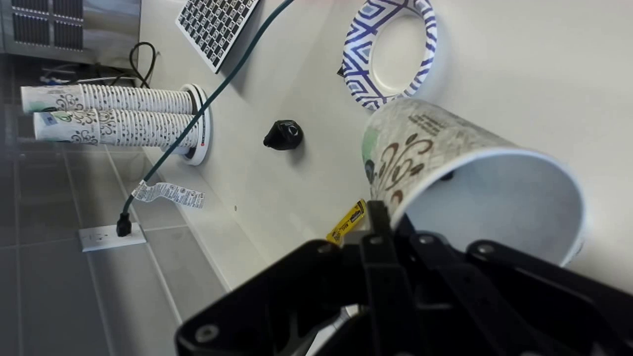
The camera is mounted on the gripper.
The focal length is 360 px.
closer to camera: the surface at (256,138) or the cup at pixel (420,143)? the cup at pixel (420,143)
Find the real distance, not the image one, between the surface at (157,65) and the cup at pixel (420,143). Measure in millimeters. 1523 mm
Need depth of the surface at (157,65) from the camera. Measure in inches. 57.0 in
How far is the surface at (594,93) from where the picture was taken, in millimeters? 328 mm
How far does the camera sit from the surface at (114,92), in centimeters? 100.4 cm
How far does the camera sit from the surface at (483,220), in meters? 0.206 m
